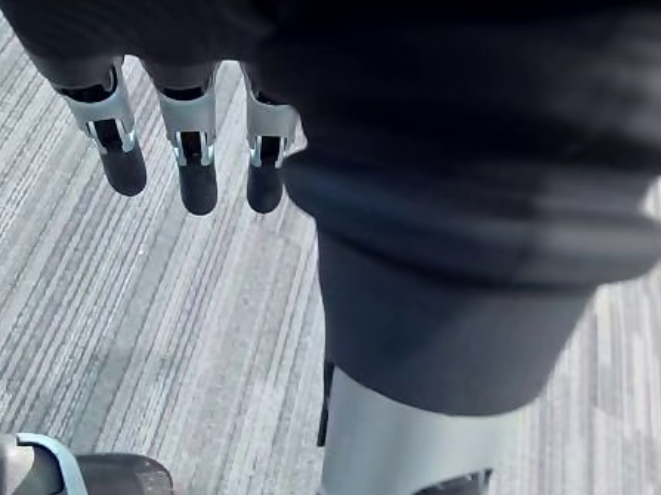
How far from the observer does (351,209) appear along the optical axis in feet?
0.215

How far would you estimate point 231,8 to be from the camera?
2.52 inches

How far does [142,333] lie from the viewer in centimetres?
39.8

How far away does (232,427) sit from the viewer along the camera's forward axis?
0.407m

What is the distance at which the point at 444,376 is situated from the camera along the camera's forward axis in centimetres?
7.0

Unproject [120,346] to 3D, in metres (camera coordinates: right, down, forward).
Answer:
(-0.191, 0.090, 0.385)

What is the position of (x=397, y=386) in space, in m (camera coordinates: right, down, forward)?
(0.010, 0.022, 0.072)

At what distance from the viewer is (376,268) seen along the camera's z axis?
67 millimetres

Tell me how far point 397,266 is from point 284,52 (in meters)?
0.034

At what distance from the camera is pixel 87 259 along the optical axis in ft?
1.299

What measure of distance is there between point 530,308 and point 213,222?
0.431 meters

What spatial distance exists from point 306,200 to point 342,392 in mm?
35

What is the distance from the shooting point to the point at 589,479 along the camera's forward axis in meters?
0.624

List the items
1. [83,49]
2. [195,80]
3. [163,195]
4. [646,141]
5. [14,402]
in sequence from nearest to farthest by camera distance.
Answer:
[646,141]
[83,49]
[195,80]
[14,402]
[163,195]

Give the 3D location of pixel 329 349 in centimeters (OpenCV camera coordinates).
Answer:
(0.0, 1.9, 8.2)

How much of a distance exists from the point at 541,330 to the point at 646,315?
919 millimetres

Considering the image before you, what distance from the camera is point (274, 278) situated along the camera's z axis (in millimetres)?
482

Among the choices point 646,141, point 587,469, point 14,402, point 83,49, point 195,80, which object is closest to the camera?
point 646,141

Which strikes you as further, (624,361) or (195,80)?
(624,361)

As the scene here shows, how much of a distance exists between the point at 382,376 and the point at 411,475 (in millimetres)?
19

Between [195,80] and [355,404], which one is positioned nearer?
[355,404]

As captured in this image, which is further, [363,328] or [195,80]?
[195,80]

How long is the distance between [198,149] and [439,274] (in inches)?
4.73
